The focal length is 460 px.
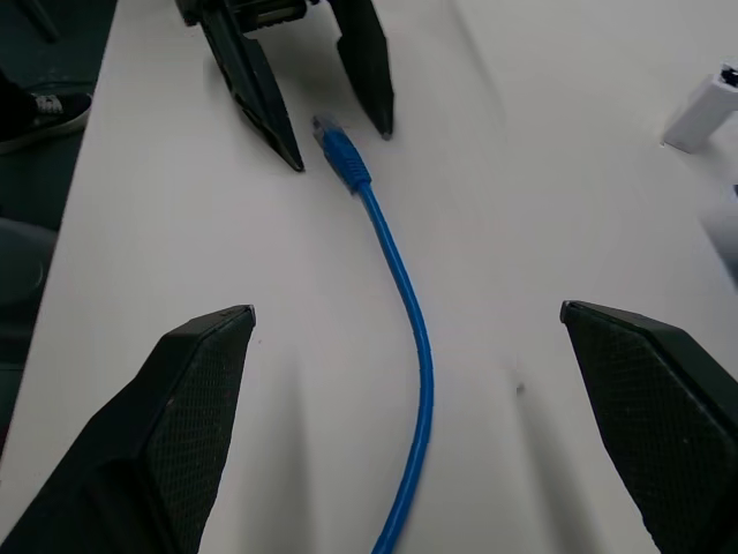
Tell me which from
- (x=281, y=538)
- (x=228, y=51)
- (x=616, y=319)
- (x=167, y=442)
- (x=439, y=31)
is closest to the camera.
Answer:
(x=167, y=442)

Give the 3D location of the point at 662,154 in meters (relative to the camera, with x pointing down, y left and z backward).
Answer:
(-0.069, -0.161, -0.241)

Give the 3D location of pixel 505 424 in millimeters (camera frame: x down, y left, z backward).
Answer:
(50, -51, -160)

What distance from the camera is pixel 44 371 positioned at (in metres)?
0.156

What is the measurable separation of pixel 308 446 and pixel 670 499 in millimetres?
109

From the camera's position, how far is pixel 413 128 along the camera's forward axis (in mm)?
231

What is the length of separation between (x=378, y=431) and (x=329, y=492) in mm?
25

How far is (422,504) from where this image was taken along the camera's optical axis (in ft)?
0.477

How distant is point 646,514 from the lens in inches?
2.88

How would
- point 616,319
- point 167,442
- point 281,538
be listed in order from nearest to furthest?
point 167,442 → point 616,319 → point 281,538

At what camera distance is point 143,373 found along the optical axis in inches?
2.68

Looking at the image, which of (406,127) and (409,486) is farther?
(406,127)

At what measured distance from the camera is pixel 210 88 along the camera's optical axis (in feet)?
0.731

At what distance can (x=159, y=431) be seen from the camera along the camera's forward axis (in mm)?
60

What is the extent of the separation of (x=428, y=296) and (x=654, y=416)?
114 millimetres

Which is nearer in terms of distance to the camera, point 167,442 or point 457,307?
point 167,442

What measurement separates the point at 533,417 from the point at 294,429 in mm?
84

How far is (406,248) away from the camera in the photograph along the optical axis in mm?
194

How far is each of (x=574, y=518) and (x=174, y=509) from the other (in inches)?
5.34

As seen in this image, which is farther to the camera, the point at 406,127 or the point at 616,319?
the point at 406,127

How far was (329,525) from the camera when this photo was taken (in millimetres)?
140

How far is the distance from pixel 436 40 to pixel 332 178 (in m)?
0.131

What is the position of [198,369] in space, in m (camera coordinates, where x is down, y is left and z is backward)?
(0.014, 0.026, -0.071)
